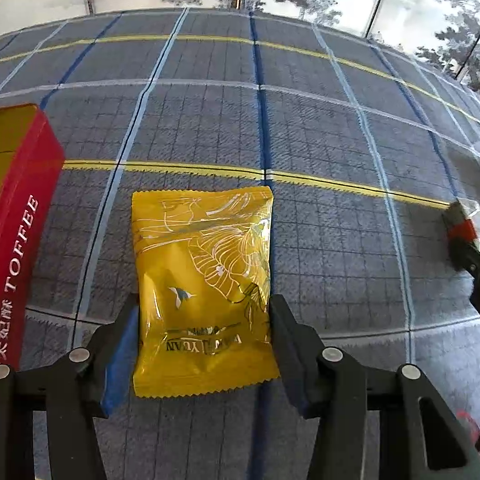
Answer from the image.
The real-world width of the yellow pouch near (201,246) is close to 5 cm.
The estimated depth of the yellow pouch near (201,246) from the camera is 11 cm.
